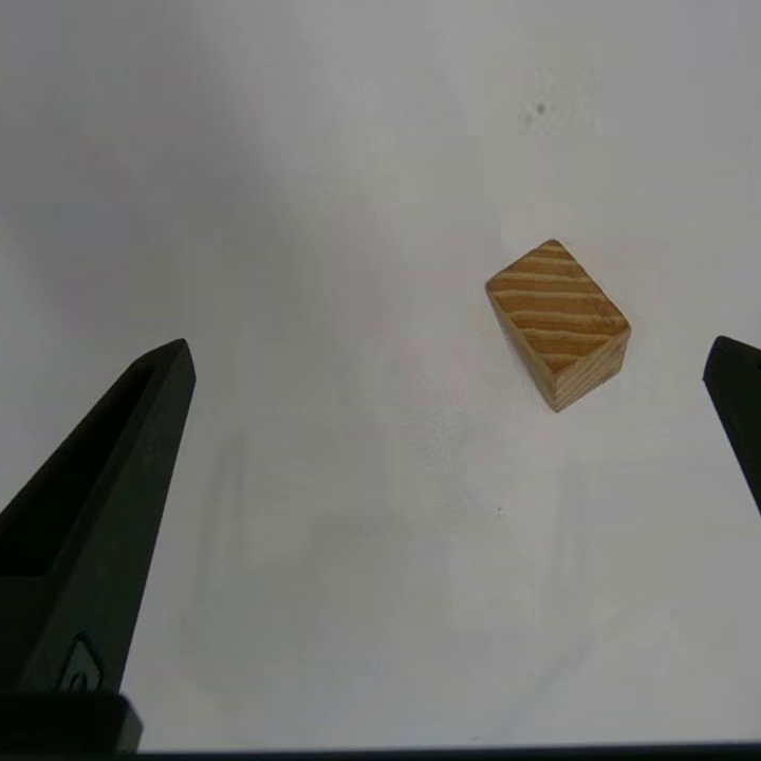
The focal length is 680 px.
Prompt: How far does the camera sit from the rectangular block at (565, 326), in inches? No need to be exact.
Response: Approx. 7 in.

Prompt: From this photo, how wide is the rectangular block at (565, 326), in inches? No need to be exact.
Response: Approx. 1 in.

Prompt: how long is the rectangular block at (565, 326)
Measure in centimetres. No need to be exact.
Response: Approx. 4 cm.

